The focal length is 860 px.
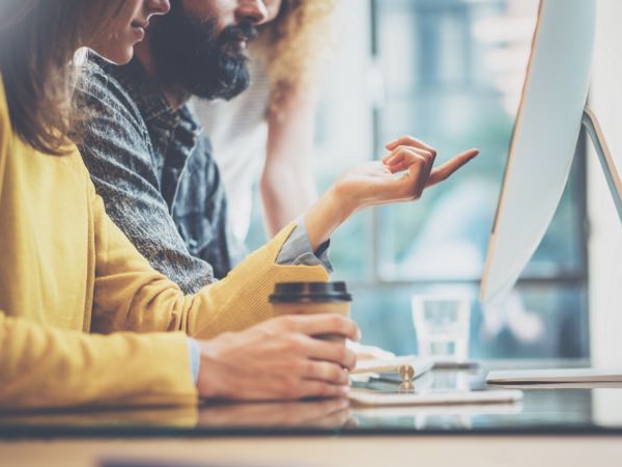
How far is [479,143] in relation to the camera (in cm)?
418

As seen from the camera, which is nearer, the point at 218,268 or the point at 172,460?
the point at 172,460

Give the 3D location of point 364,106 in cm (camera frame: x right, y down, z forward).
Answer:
(24, -57, 382)

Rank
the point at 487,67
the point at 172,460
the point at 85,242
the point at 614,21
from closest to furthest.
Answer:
the point at 172,460
the point at 85,242
the point at 614,21
the point at 487,67

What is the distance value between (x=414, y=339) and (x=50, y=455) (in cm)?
372

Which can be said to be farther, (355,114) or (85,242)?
(355,114)

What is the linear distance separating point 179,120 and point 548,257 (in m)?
2.47

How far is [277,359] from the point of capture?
2.61 ft

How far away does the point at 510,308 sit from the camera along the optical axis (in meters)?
3.97

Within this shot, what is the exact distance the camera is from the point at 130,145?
1.37 meters

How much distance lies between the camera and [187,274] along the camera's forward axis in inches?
53.0

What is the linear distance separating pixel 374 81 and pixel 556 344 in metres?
1.42

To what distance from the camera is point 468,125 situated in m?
4.16

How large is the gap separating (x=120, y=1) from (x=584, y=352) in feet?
9.71

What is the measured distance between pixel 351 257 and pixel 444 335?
2573mm

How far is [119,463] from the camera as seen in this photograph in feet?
2.00

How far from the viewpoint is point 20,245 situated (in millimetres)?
871

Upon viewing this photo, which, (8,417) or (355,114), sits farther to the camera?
(355,114)

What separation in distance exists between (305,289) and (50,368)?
246 millimetres

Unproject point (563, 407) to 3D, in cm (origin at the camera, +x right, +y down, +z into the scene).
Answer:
(21, 15, 72)

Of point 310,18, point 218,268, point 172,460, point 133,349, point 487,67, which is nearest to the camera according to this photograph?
point 172,460

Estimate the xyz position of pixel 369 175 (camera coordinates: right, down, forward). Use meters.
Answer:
(0.08, -0.08, 1.17)

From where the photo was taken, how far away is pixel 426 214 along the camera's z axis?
4.21 metres
